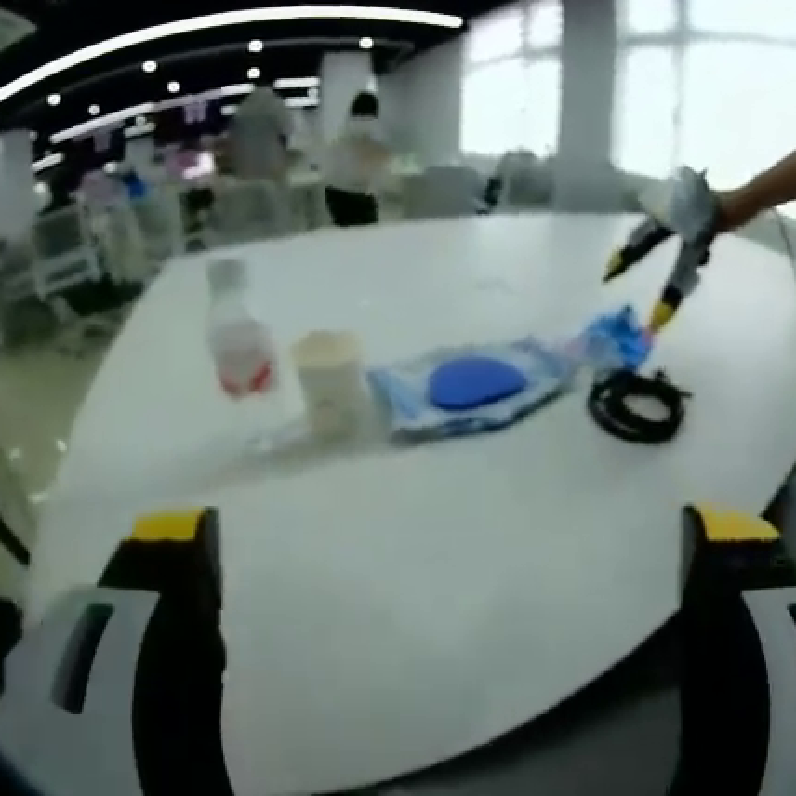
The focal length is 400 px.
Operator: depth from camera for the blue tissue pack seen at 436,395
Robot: 39.2 centimeters
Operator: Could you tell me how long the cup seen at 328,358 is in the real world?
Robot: 9.7 centimeters
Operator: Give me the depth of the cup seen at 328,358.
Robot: 31.9 centimeters
